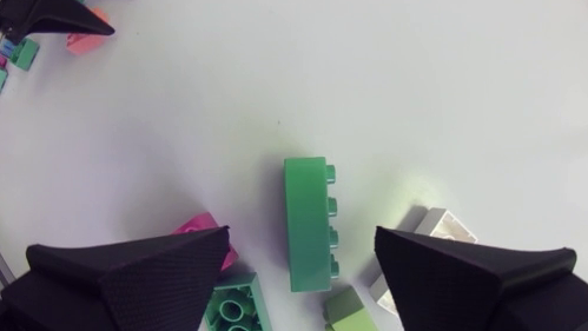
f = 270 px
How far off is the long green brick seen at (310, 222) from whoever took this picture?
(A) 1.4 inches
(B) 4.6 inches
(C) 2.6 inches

B

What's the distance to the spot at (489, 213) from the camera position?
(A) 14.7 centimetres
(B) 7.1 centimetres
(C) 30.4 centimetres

A

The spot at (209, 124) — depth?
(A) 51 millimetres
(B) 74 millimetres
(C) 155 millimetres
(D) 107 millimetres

C

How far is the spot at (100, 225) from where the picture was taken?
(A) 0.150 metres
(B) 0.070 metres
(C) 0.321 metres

A

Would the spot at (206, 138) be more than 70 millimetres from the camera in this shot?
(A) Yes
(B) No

A

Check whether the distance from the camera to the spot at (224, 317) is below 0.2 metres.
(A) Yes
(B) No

A

